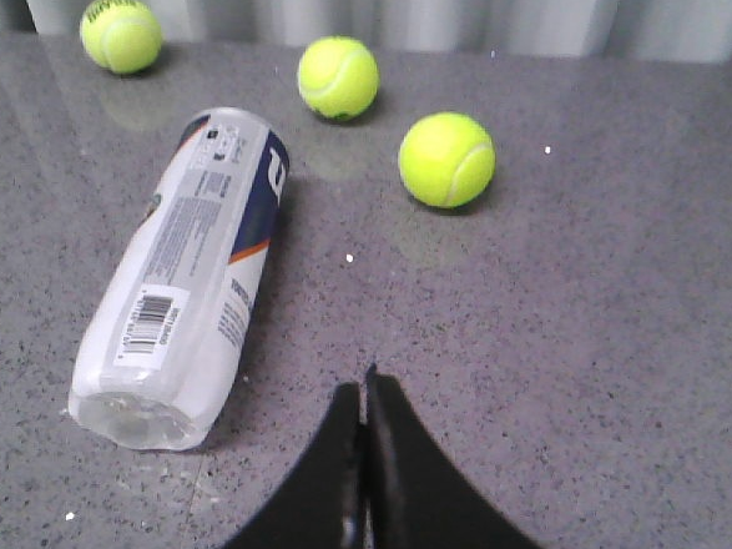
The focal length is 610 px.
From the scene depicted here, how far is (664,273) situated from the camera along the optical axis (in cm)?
40.8

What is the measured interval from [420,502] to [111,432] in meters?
0.26

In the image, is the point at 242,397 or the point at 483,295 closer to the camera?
the point at 242,397

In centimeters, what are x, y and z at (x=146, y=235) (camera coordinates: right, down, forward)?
(-11.5, -2.1, 32.2)

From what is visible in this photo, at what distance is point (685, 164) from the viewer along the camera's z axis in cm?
49.3

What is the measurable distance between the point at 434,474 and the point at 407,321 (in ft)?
0.96

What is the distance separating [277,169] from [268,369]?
13.1cm

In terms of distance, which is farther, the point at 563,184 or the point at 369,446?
the point at 563,184

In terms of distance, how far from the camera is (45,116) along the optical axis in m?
0.51

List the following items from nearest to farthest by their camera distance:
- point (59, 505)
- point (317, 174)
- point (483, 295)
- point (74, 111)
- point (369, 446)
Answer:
point (369, 446), point (59, 505), point (483, 295), point (317, 174), point (74, 111)

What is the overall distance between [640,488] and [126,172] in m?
0.40

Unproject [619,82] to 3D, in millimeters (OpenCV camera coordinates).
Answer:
(238, -180, 581)

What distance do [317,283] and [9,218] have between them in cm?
22.2

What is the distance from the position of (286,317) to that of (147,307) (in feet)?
0.33

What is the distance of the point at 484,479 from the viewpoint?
1.009ft

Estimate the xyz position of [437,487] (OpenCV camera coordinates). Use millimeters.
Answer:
(9, 27, 78)

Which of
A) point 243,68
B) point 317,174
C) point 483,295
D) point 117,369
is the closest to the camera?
point 117,369

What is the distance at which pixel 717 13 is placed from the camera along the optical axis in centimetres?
59.1

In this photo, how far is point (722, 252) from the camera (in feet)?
1.39

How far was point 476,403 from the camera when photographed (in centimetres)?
33.6

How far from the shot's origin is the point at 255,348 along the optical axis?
0.36 metres

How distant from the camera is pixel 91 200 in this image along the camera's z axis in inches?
17.28

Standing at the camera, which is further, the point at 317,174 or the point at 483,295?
the point at 317,174
